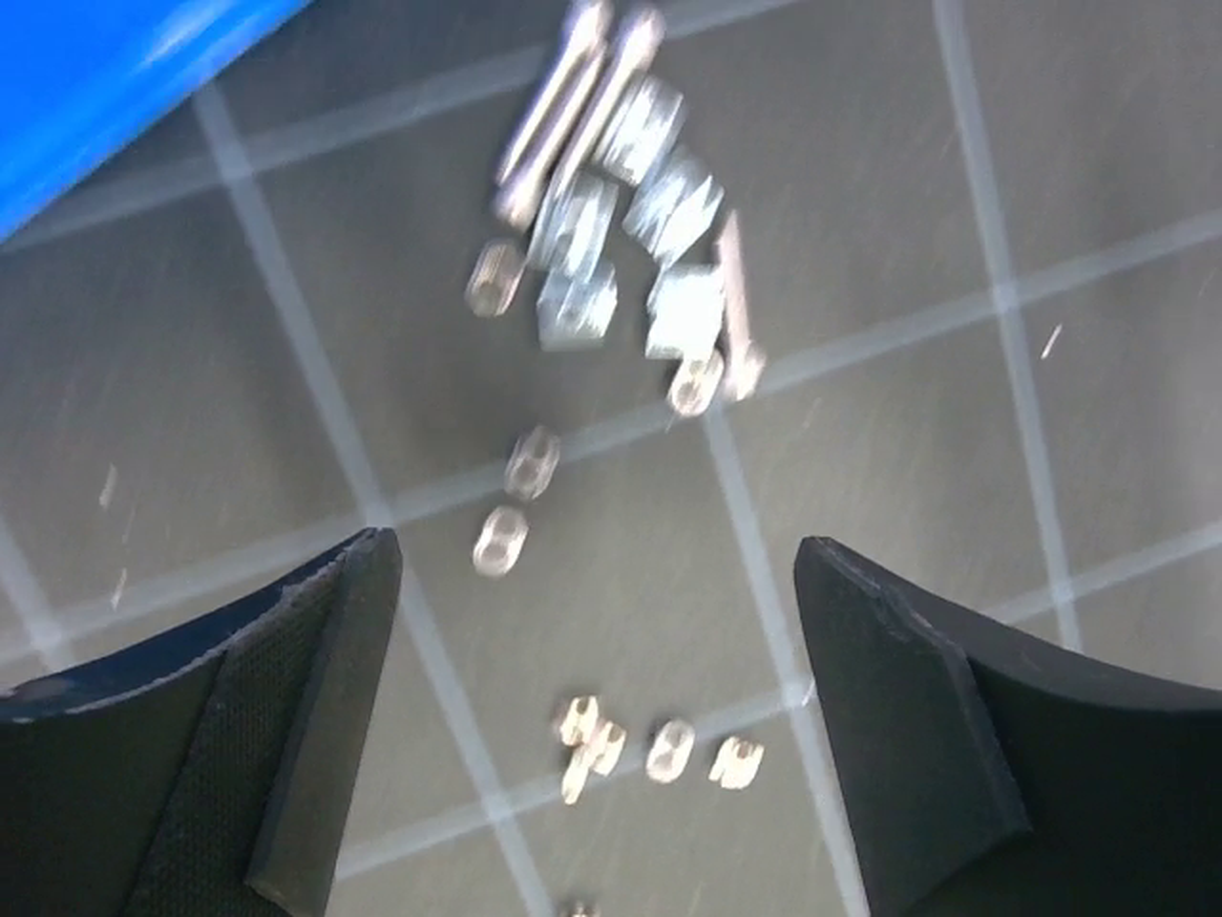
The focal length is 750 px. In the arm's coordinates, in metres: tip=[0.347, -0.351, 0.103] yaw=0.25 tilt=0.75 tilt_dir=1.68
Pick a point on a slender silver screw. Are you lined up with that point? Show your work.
Slender silver screw: at (587, 27)
Where the gripper would land if it went straight down: (561, 483)
Offset right in the picture ≈ 0.006 m
Offset up in the picture ≈ 0.130 m
Picture right, in the arm's axes = (cos(yaw), sin(yaw)) = (cos(0.25), sin(0.25)) = (0.969, 0.247)
Picture up, in the arm's axes = (-sin(yaw), cos(yaw)) = (-0.247, 0.969)
Move = offset right × picture right + offset up × picture up = 0.006 × (0.969, 0.247) + 0.130 × (-0.247, 0.969) = (-0.026, 0.127) m
Goal = tip + move = (0.347, -0.351) + (-0.026, 0.127) = (0.321, -0.224) m
Distance to move = √((-0.026)² + 0.127²) = 0.130 m
Lined up (within 0.02 m)? 0.130 ≥ 0.02, so no
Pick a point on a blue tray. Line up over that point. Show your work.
Blue tray: at (90, 71)
Where the gripper would land if it went straight down: (561, 483)
Offset right in the picture ≈ -0.119 m
Offset up in the picture ≈ 0.110 m
Picture right, in the arm's axes = (cos(yaw), sin(yaw)) = (cos(0.25), sin(0.25)) = (0.969, 0.247)
Picture up, in the arm's axes = (-sin(yaw), cos(yaw)) = (-0.247, 0.969)
Move = offset right × picture right + offset up × picture up = -0.119 × (0.969, 0.247) + 0.110 × (-0.247, 0.969) = (-0.142, 0.077) m
Goal = tip + move = (0.347, -0.351) + (-0.142, 0.077) = (0.205, -0.274) m
Distance to move = √((-0.142)² + 0.077²) = 0.162 m
Lined up before the move (within 0.02 m)? 0.162 ≥ 0.02, so no
